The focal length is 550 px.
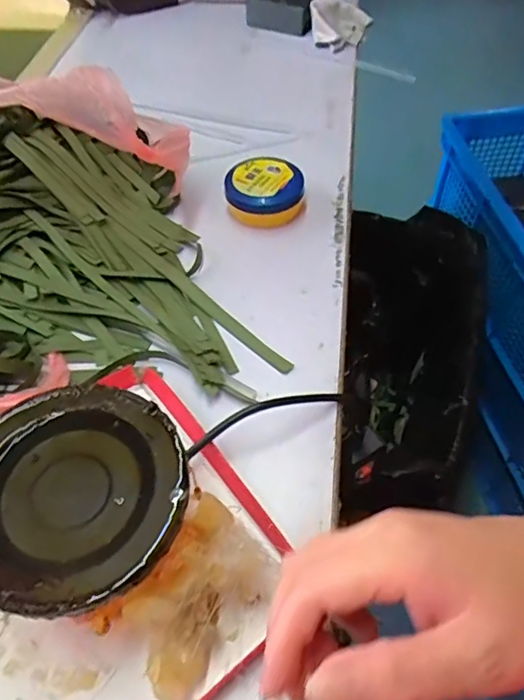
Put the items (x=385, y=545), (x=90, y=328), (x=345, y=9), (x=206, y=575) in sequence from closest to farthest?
(x=385, y=545)
(x=206, y=575)
(x=90, y=328)
(x=345, y=9)

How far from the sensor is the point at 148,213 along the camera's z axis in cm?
51.6

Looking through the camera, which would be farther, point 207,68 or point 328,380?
point 207,68

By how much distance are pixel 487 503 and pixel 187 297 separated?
2.931ft

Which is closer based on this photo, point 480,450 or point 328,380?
point 328,380

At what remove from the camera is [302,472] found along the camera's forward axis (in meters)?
0.364

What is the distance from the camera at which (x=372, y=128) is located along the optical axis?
1217 millimetres

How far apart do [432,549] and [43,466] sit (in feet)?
0.641

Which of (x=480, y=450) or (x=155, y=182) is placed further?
(x=480, y=450)

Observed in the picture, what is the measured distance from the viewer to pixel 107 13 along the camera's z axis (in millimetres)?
799

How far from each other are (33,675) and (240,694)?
0.109 meters

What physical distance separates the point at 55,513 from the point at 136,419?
6.1 centimetres

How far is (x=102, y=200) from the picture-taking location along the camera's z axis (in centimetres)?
51.4

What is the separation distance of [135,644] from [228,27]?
2.545 ft

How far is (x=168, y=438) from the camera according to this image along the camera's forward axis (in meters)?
0.288

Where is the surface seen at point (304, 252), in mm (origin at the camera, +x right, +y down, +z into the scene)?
(37, -85, 483)

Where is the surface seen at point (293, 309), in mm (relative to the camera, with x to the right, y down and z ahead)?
(25, -33, 449)

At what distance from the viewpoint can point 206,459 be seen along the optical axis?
1.190 ft

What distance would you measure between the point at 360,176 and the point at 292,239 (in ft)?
3.151

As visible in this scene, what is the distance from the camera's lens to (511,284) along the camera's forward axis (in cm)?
88.0

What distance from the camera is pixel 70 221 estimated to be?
1.606ft

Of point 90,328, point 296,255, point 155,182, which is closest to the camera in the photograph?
point 90,328

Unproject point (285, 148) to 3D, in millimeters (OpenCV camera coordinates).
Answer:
(25, -217, 591)
